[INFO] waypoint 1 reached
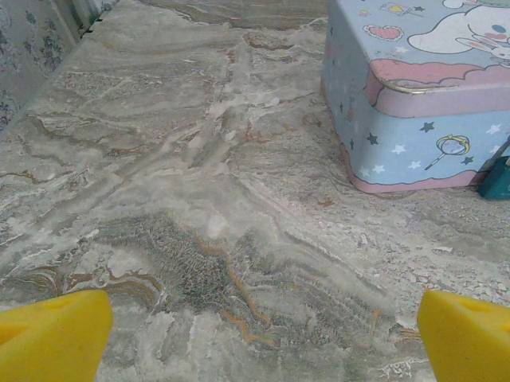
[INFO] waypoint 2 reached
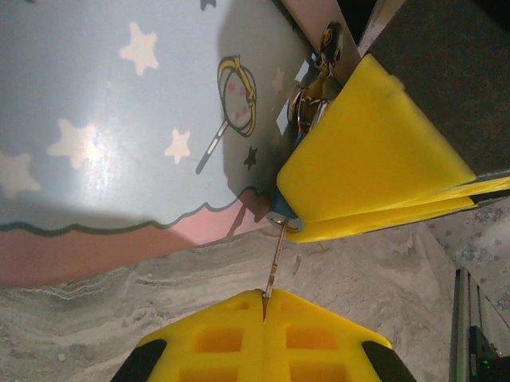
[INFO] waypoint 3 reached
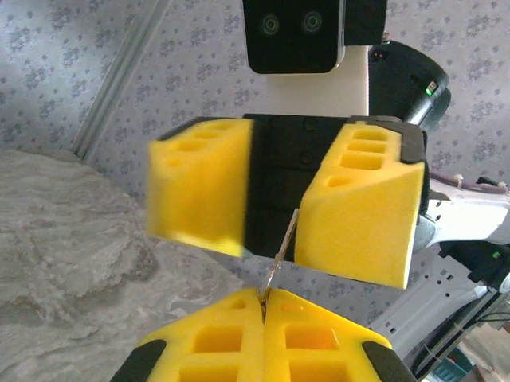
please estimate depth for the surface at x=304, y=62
13.9 cm
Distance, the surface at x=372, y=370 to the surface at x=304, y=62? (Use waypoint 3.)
12.3 cm
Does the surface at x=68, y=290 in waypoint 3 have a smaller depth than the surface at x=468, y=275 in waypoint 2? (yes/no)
yes
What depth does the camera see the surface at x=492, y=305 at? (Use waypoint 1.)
7.8 cm
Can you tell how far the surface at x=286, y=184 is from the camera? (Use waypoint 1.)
19.8 cm
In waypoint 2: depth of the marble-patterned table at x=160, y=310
16.1 cm
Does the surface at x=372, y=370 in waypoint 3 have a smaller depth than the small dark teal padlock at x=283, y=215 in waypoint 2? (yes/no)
yes
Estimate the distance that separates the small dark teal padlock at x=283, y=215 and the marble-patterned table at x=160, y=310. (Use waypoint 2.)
11.1 cm
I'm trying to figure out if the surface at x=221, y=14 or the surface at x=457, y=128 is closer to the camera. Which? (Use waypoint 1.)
the surface at x=457, y=128
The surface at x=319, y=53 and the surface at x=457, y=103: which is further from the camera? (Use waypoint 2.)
the surface at x=319, y=53
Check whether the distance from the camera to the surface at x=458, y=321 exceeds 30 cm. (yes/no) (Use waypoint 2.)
yes
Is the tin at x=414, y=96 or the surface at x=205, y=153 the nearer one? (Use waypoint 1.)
the tin at x=414, y=96
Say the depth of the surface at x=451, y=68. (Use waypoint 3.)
66.0 cm
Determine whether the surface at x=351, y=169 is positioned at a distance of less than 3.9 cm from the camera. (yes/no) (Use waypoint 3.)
no
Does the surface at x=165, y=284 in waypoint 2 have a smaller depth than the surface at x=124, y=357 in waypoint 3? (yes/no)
yes
